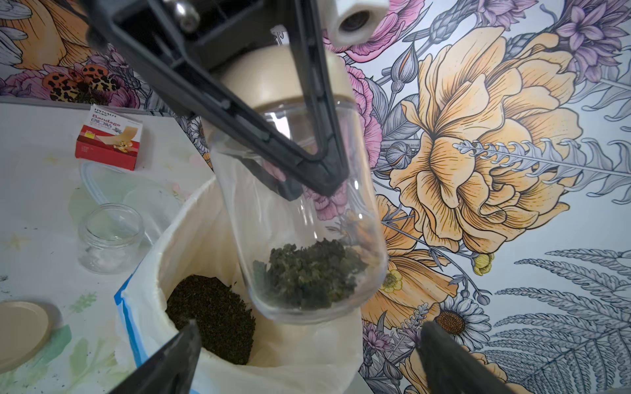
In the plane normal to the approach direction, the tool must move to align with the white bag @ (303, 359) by 10 mm to the left and 208 mm down.
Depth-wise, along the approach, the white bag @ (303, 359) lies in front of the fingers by 112 mm.
